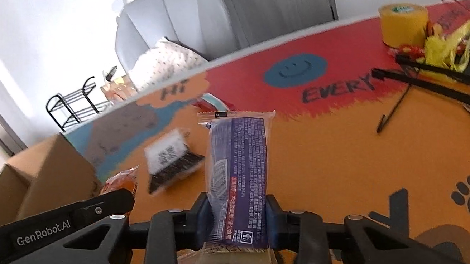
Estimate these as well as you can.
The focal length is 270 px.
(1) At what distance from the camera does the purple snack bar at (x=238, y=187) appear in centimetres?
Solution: Roughly 12.7 centimeters.
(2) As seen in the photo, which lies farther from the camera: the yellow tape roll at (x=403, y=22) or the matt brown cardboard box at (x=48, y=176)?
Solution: The yellow tape roll.
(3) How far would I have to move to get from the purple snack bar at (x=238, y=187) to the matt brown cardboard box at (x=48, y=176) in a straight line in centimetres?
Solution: Roughly 22.8 centimeters.
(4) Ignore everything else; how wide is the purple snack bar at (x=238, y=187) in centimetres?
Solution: Roughly 2.8 centimeters.
